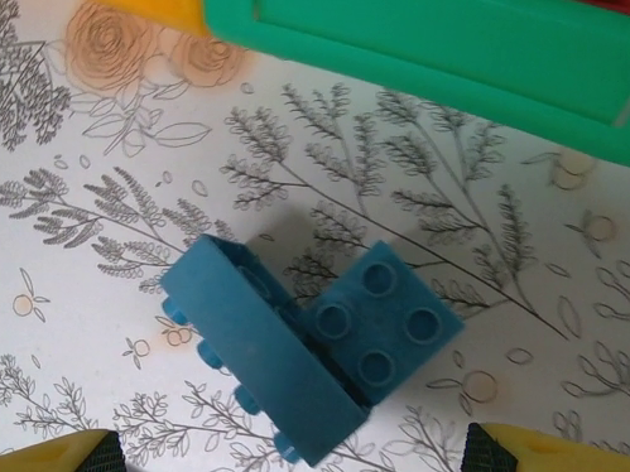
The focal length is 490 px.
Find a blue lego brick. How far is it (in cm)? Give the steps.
Location: (380, 322)
Opposite edges: (339, 278), (418, 366)
Apparent span = sqrt((418 - 339)**2 + (366 - 278)**2) = 118 px
Physical span ~ 3.1 cm
Depth = focal length * physical span / apparent span = 490 * 3.1 / 118 = 12.9 cm
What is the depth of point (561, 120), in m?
0.114
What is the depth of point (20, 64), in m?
0.190
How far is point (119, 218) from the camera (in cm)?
17.4
